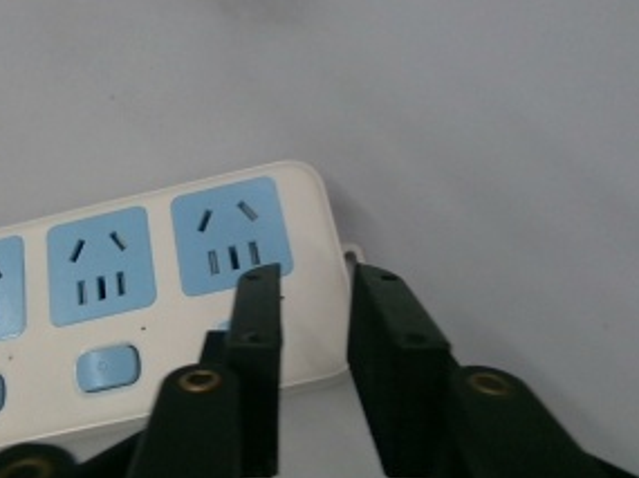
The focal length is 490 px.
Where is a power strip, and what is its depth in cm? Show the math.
Pixel: (14, 331)
Edge pixels: (51, 216), (97, 427)
Size in pixels = √((97 − 51)² + (427 − 216)²) = 216 px
Actual size ≈ 7.0 cm
Distance = focal length × actual size ÷ size in pixels = 490 × 7.0 ÷ 216 = 15.9 cm
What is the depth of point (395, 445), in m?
0.07
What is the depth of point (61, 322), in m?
0.15
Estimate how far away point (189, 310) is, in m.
0.14
